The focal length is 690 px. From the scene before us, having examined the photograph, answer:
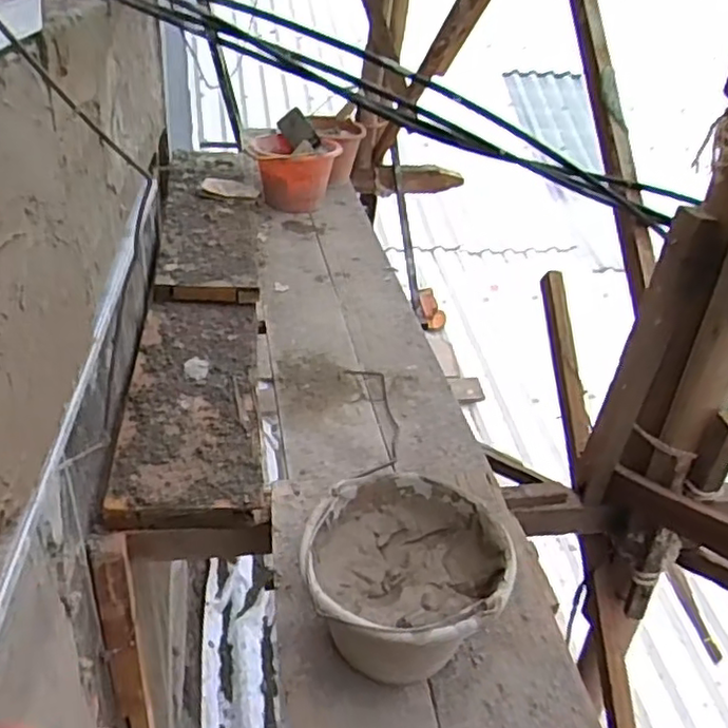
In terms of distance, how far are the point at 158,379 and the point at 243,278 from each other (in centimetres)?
40.5

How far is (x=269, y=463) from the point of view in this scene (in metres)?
1.22

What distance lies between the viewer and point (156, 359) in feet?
4.72

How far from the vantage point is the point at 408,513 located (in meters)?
0.92

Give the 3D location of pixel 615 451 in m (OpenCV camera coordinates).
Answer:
(0.445, 0.154, 1.215)

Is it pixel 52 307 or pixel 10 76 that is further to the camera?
pixel 52 307

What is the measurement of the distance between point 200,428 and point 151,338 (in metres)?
0.33

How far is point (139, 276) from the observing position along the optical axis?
5.308 feet

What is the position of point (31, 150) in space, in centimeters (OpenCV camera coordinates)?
(-33.8, -21.7, 69.7)

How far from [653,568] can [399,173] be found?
73.80 inches

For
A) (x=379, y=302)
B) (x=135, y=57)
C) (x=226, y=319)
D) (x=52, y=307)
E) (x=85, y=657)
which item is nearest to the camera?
(x=52, y=307)

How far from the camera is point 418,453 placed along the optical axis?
1.30 metres

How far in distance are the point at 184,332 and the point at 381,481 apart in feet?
2.57

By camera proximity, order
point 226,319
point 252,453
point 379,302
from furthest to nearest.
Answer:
point 379,302
point 226,319
point 252,453

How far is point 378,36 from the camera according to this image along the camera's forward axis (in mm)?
2340

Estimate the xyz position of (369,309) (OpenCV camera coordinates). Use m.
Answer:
(0.015, -0.139, 1.761)

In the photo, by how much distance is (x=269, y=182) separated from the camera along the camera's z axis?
2138 millimetres

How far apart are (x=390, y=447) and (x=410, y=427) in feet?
0.23

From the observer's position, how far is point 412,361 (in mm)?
1532

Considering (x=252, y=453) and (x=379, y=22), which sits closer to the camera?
(x=252, y=453)

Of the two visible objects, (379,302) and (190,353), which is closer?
(190,353)

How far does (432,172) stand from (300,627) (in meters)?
2.09

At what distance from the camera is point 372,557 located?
2.916 ft
